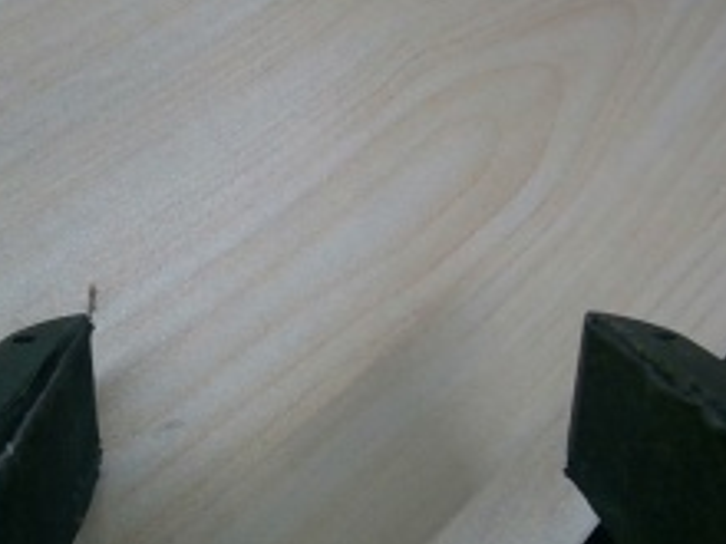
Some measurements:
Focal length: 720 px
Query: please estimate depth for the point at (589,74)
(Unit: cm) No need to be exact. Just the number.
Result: 16
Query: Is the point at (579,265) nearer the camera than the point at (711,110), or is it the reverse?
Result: point at (579,265)
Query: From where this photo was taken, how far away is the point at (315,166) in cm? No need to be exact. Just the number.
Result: 13
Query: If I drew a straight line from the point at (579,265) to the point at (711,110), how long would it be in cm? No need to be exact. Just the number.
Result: 6
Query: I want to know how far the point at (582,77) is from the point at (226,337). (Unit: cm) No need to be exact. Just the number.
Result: 10
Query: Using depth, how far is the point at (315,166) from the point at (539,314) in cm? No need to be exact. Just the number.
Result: 5
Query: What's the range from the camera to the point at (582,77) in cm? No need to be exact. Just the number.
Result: 16
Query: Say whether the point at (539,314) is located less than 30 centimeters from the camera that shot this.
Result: Yes.
